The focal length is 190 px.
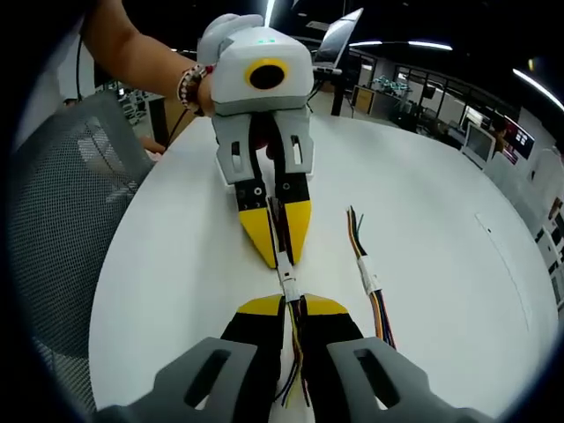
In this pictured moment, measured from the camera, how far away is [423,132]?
3459 millimetres

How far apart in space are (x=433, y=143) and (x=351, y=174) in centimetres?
62.6

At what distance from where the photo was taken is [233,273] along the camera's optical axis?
137mm

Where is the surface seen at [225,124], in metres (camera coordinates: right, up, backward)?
(-0.053, 0.074, -0.135)

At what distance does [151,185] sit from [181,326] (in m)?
0.199

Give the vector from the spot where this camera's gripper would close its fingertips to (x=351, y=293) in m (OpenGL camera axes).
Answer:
(0.037, -0.007, -0.004)

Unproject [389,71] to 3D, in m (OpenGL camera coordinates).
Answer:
(2.959, 4.232, -3.709)

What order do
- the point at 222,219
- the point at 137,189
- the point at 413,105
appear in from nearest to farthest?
the point at 222,219 → the point at 137,189 → the point at 413,105

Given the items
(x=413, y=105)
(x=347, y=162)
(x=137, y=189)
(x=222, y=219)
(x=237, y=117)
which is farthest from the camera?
(x=413, y=105)

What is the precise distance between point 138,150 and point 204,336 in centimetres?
29.2

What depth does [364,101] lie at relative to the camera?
4011 mm

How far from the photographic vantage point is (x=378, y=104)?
3796mm

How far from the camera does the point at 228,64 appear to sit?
3.32 inches

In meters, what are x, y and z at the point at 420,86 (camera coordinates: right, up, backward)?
(3.545, 3.444, -3.170)

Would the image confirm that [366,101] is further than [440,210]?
Yes

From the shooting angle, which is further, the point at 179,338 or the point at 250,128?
the point at 250,128

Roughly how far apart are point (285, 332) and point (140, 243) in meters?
0.159

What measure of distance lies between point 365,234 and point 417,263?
0.066 meters

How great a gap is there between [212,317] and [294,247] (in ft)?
0.267

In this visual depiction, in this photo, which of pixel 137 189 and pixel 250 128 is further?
pixel 137 189

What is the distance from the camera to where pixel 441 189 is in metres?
0.275

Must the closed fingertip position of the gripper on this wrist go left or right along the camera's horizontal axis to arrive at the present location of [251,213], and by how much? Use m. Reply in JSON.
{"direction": "left", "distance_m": 0.038}

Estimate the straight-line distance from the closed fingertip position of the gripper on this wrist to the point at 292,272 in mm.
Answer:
18

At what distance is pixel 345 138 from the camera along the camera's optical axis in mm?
370

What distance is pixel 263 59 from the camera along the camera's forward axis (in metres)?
0.083

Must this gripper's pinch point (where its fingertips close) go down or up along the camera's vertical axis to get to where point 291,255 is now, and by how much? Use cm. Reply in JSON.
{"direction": "up", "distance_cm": 2.4}

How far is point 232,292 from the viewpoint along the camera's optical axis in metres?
0.126
